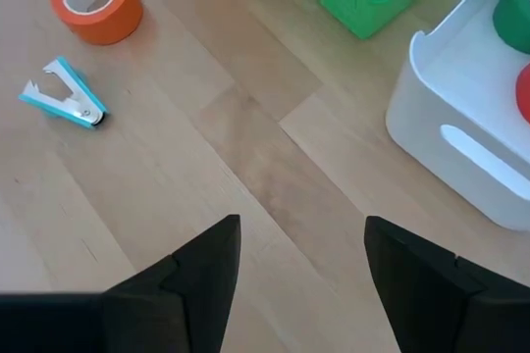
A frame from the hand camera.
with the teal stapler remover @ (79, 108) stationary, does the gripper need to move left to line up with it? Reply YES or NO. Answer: YES
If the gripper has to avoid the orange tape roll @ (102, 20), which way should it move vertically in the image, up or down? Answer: down
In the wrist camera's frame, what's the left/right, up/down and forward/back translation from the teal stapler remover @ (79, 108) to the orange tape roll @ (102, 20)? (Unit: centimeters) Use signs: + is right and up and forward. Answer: (+1.3, +6.8, +0.6)
